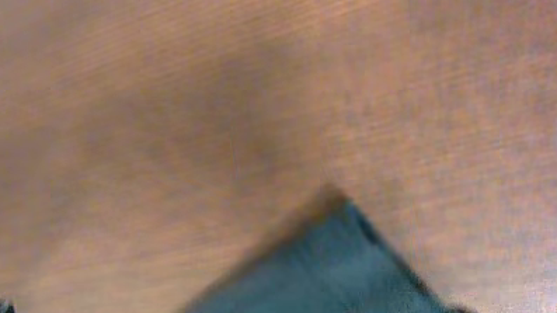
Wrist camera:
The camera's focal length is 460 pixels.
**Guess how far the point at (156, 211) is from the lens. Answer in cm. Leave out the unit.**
18.3

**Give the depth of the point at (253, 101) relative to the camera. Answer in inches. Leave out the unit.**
7.0

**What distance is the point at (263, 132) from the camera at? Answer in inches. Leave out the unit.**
7.0

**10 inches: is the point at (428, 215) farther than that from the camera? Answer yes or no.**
No

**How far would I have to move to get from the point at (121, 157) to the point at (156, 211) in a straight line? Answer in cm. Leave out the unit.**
2.8

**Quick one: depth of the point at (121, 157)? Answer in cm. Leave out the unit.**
18.7

